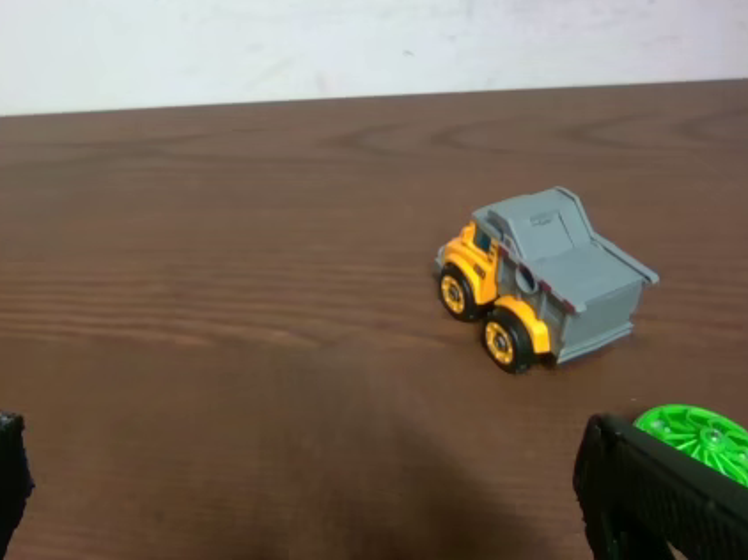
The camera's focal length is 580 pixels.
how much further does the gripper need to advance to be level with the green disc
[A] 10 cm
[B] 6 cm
A
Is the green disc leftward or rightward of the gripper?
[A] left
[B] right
B
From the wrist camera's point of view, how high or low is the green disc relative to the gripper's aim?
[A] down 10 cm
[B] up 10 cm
A
